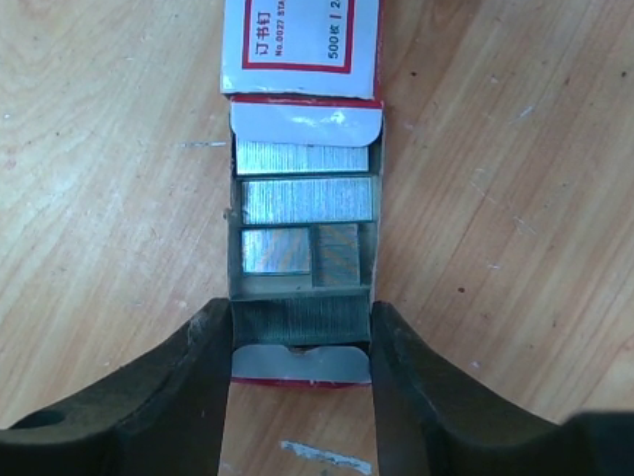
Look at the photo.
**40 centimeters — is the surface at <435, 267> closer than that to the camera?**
yes

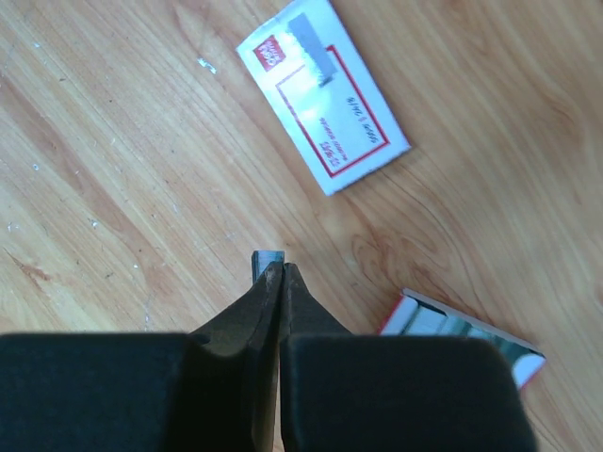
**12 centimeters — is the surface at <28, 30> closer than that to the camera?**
no

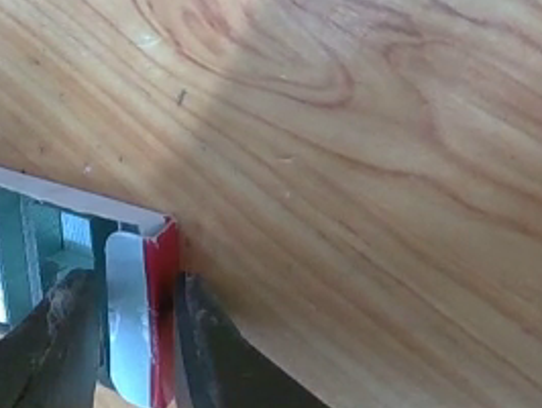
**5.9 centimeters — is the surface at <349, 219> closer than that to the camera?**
no

